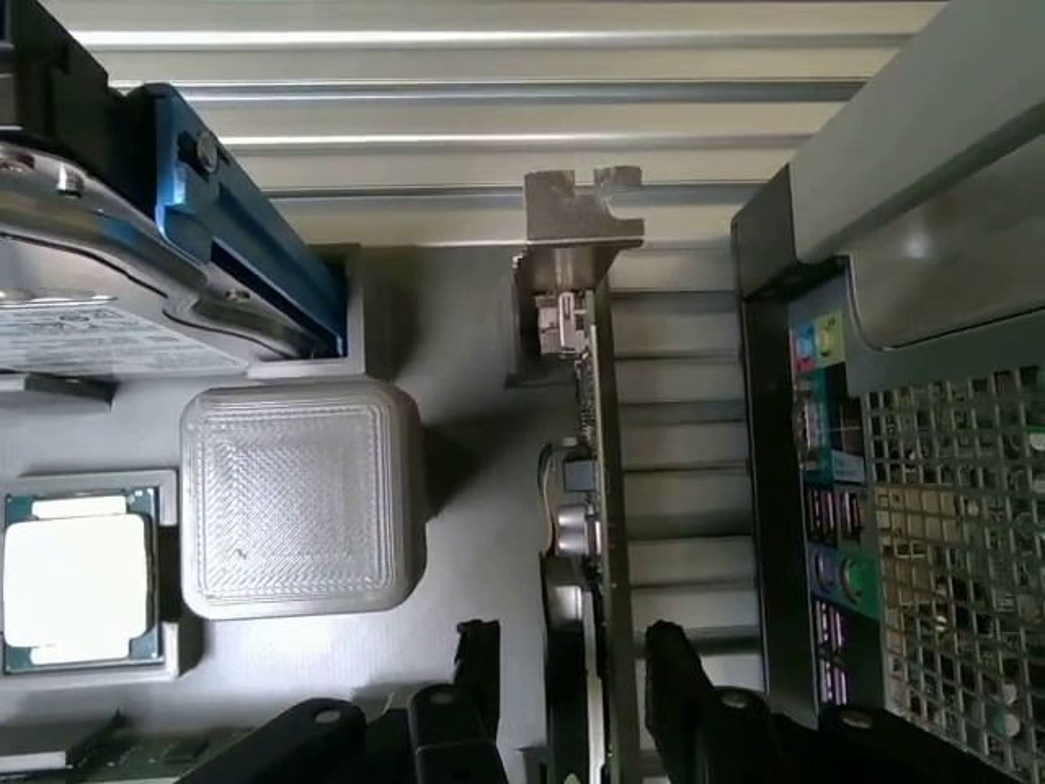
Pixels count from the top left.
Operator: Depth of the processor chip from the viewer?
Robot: 19.4 centimeters
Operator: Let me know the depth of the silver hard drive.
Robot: 11.8 centimeters
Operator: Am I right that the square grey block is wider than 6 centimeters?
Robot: No
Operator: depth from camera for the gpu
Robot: 14.2 centimeters
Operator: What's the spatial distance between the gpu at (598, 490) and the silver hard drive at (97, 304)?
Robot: 10.5 centimeters
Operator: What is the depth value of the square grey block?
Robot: 7.7 centimeters
